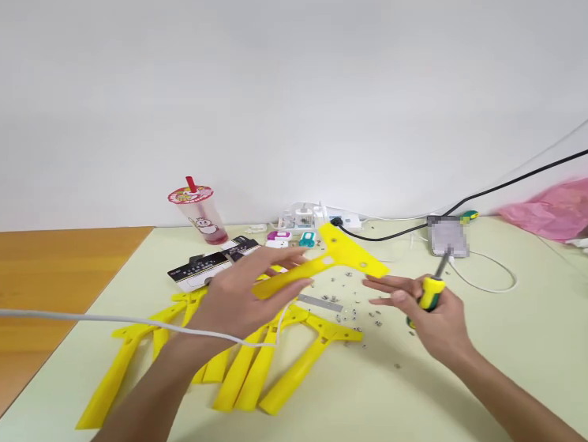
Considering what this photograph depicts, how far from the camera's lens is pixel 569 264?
19.15 inches

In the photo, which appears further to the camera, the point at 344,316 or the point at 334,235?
the point at 344,316

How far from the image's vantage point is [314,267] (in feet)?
0.921

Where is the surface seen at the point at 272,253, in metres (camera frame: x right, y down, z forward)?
(-0.021, 0.043, 0.244)

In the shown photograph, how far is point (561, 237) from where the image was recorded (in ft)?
1.831

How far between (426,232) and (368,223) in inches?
5.81

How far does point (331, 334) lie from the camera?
0.386m

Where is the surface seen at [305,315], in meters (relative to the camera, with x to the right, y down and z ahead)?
(0.021, 0.223, 0.419)

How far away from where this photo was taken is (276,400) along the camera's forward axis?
0.307m

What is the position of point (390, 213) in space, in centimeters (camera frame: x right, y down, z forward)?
(25.6, -2.7, 64.9)

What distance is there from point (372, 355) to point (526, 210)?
61.4cm

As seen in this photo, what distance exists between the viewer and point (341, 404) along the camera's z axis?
0.292 m

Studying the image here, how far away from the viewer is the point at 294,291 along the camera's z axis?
10.25 inches

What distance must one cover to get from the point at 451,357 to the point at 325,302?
0.245 meters

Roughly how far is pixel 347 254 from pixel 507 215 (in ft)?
2.020

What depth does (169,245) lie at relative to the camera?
0.659 meters

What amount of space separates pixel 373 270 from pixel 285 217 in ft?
1.409

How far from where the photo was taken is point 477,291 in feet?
1.508

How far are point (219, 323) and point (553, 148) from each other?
29.11 inches
